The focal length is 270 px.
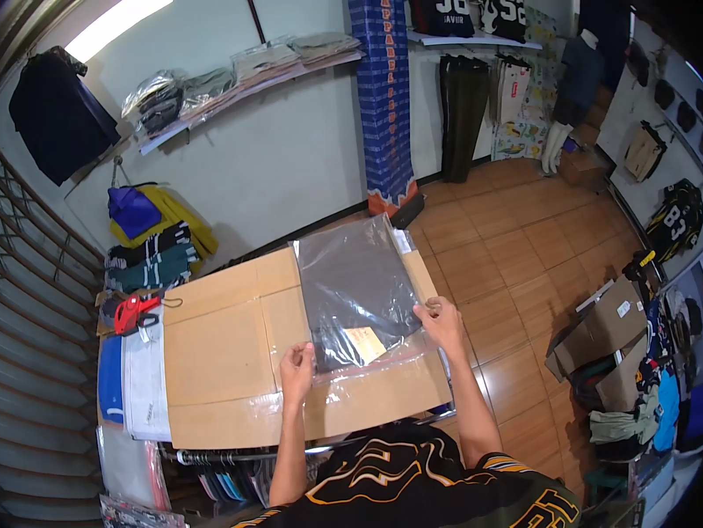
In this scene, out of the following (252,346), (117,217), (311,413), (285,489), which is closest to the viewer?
(285,489)

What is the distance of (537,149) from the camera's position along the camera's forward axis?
75.80 inches

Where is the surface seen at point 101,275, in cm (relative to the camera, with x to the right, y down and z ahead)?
(-188.5, 7.0, 138.0)

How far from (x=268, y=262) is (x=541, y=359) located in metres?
1.644

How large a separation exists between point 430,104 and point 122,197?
1.957 m

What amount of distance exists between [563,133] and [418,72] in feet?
4.611

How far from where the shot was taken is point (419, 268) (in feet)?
2.158

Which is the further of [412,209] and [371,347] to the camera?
[412,209]

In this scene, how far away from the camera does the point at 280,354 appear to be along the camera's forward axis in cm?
59.6

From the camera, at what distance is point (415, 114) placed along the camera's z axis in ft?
5.356

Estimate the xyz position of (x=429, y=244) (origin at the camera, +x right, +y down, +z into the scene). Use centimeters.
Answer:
(53.3, -13.1, 179.7)

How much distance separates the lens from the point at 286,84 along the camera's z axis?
125.9cm

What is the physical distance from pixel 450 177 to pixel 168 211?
75.34 inches

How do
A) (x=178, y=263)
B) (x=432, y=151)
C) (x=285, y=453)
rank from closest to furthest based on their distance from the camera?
1. (x=285, y=453)
2. (x=178, y=263)
3. (x=432, y=151)

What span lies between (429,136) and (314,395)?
5.988 ft

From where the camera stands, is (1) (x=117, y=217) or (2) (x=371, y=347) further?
(1) (x=117, y=217)

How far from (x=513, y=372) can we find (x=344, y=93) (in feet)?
6.415

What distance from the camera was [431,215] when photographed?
190.7cm

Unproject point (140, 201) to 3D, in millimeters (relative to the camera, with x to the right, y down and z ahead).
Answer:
(-1098, -339, 1067)

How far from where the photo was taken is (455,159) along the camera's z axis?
1.743m

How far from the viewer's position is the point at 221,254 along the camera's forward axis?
71.05 inches

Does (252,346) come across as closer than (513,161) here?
Yes

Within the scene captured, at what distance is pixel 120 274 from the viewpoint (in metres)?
0.863
